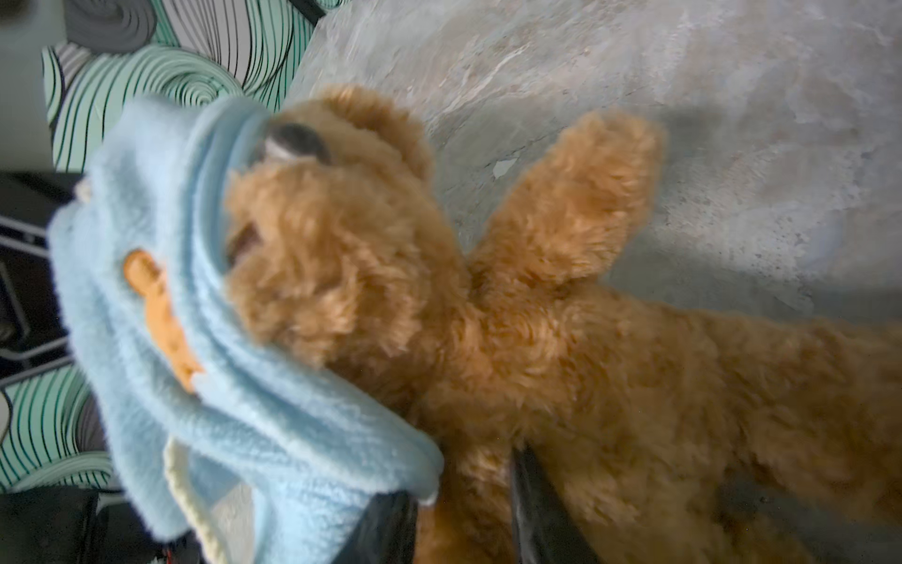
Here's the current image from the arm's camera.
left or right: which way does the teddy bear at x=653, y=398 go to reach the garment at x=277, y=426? left
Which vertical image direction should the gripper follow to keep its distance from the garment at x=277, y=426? down
